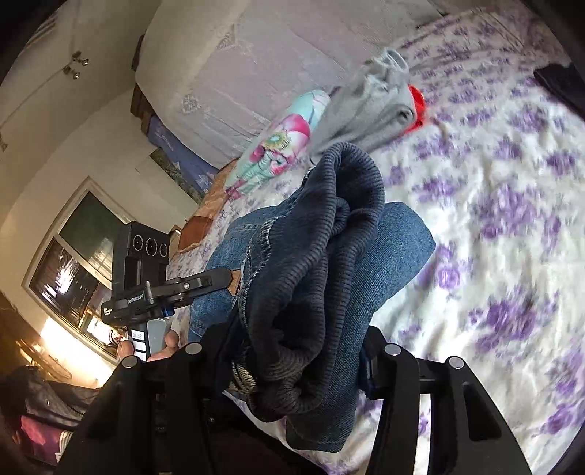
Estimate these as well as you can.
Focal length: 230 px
**Question:** Does the camera see the headboard at (238, 80) at a greater distance than point (246, 122)?
**Answer:** no

**Question:** Does the camera see point (239, 321) at a greater distance than point (143, 380)?
**Answer:** yes

**Question:** Does the camera see point (153, 120) at a greater distance than point (382, 353)?
**Answer:** yes

**Question:** Point (345, 384): more than 3.6 cm from the lens or not?
**Answer:** yes

**Question:** I'd like the distance from the camera to point (336, 270). I need it in centimetres.
**Answer:** approximately 8.6 cm

